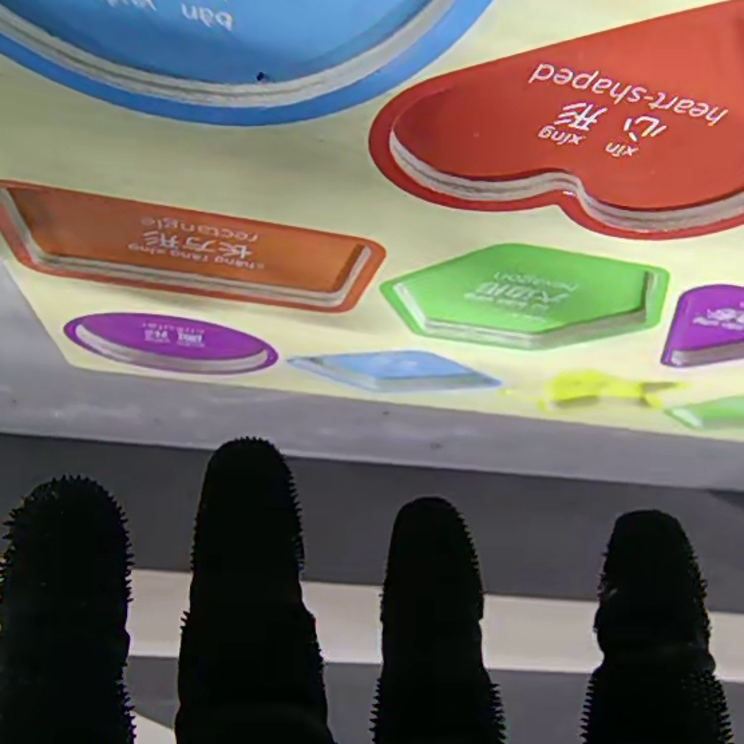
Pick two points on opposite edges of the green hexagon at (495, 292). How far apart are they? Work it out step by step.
Real size ≈ 5.9 cm
Edges: (393, 279), (660, 315)
Size in the image = √((660 - 393)² + (315 - 279)²) = 269 px
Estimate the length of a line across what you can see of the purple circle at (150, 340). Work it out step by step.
Real size ≈ 5.4 cm
Edges: (64, 328), (276, 359)
Size in the image = √((276 - 64)² + (359 - 328)²) = 214 px
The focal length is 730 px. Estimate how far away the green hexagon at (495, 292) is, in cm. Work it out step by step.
Distance = focal length · real size / size in the image = 730 · 5.9 / 269 = 16.0 cm
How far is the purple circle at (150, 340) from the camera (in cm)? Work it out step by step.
Distance = focal length · real size / size in the image = 730 · 5.4 / 214 = 18.4 cm
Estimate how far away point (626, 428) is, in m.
0.28
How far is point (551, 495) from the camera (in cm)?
40.9
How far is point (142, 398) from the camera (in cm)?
26.2
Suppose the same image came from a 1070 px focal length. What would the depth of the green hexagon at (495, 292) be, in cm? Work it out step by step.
Distance = focal length · real size / size in the image = 1070 · 5.9 / 269 = 23.5 cm
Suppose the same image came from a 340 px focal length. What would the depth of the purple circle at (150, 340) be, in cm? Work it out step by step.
Distance = focal length · real size / size in the image = 340 · 5.4 / 214 = 8.6 cm
